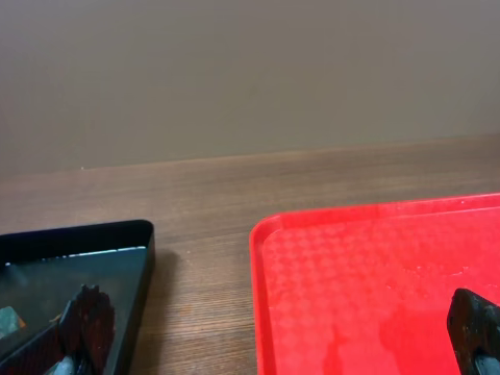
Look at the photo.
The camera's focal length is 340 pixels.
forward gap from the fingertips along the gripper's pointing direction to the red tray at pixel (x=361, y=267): 8.2 inches
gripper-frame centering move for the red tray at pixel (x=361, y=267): right by 3.3 inches, down by 6.1 inches
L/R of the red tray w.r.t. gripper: right
